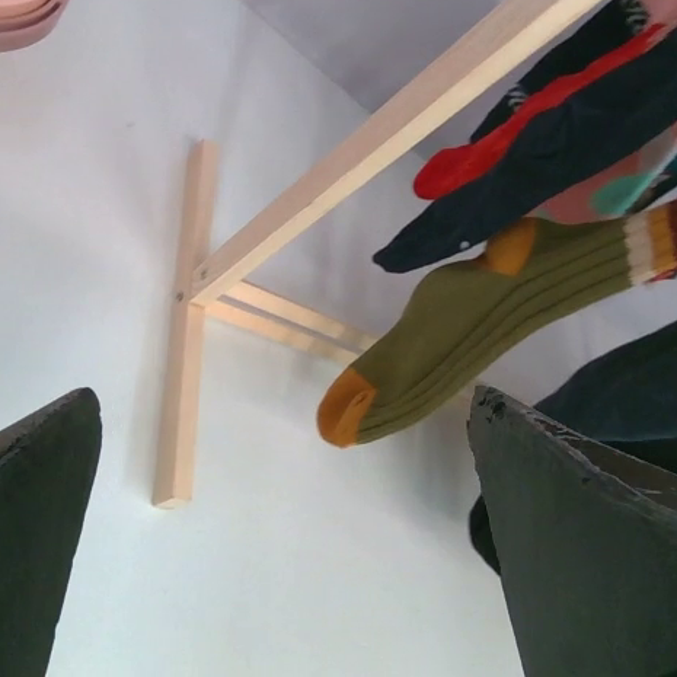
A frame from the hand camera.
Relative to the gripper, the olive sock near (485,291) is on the right.
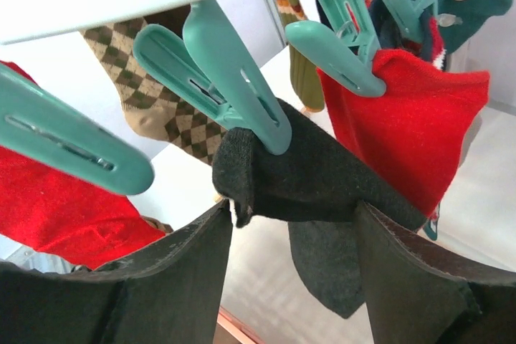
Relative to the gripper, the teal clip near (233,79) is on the left.
